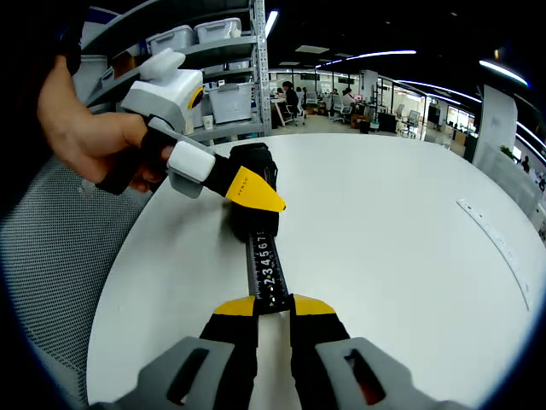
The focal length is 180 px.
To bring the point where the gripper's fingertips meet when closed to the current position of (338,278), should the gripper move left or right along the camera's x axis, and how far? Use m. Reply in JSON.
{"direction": "right", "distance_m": 0.050}

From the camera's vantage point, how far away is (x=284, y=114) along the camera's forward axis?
3.822 m

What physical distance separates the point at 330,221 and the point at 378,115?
492.8 centimetres

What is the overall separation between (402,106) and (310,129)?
11.238ft

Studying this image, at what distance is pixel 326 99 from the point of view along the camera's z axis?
461.6 centimetres

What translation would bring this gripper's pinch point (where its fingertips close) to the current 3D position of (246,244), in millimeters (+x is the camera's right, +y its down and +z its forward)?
(-35, -27, 55)

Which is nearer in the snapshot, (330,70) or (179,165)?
(179,165)

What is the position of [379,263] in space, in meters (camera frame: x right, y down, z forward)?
(0.100, 0.051, 0.149)

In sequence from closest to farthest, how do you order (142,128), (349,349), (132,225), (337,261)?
(349,349) < (142,128) < (337,261) < (132,225)

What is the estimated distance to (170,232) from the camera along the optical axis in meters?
0.202

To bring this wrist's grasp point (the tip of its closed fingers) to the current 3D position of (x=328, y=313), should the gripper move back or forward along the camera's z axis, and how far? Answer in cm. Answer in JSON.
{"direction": "back", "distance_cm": 4.4}

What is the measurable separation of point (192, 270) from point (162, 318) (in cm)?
5.8

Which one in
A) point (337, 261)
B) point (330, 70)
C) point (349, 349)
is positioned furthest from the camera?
point (330, 70)

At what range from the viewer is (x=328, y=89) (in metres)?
4.804

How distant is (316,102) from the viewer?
4952 mm

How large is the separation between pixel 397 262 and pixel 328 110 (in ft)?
18.567

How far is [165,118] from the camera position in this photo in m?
0.124

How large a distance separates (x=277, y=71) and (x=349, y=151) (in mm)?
6274

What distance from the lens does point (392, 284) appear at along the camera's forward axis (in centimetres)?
12.9

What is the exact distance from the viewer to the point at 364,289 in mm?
131

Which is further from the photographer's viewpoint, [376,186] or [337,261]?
[376,186]

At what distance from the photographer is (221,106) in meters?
0.966

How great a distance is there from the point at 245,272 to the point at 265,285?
0.041m

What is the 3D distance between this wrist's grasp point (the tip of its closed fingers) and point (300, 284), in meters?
0.023

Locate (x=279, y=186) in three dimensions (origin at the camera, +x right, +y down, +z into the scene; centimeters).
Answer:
(0.5, -3.7, 27.3)

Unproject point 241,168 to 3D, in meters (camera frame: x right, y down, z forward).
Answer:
(-0.028, -0.034, 0.142)
